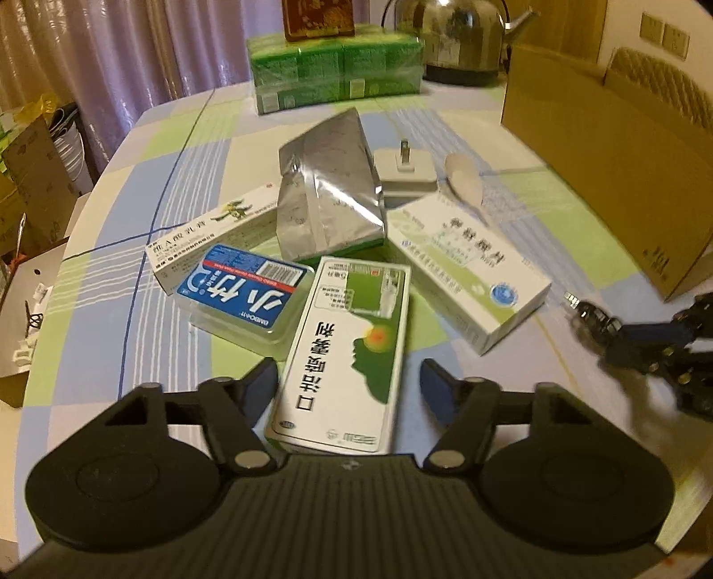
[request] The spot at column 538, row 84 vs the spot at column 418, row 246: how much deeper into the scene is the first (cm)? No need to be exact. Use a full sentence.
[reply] Along the optical axis, the spot at column 538, row 84 lies beyond the spot at column 418, row 246 by 8 cm.
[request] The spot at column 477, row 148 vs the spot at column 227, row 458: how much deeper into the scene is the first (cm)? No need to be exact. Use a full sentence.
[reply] Relative to the camera, the spot at column 477, row 148 is deeper than the spot at column 227, row 458 by 30 cm.
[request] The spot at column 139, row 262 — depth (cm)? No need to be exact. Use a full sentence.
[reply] The distance from the camera to the spot at column 139, row 262 is 26 cm.
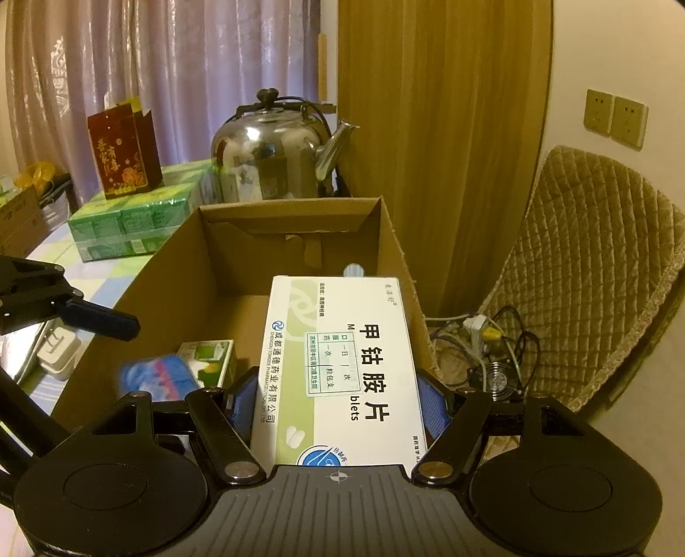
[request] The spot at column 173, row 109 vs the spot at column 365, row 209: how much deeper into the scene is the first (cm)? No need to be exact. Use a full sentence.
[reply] Along the optical axis, the spot at column 173, row 109 lies beyond the spot at column 365, row 209 by 88 cm.
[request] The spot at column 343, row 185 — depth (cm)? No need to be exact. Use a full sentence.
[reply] The distance from the camera to the spot at column 343, row 185 is 58 cm.
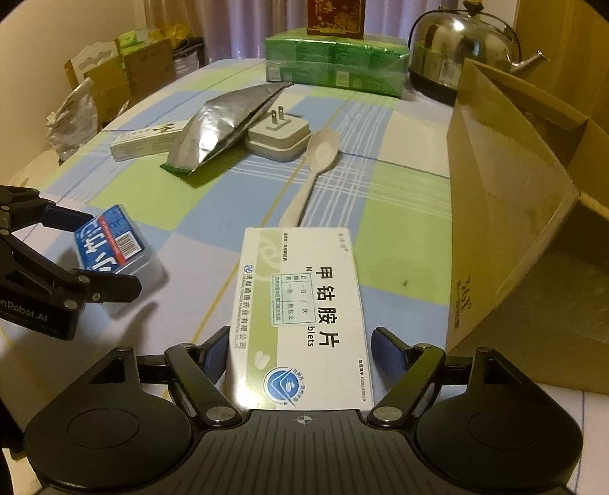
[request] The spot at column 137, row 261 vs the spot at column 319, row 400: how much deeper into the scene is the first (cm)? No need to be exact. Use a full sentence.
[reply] Along the optical axis, the spot at column 137, row 261 lies beyond the spot at column 319, row 400 by 6 cm.
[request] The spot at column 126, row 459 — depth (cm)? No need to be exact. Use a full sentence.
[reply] The distance from the camera to the spot at column 126, row 459 is 4 cm.
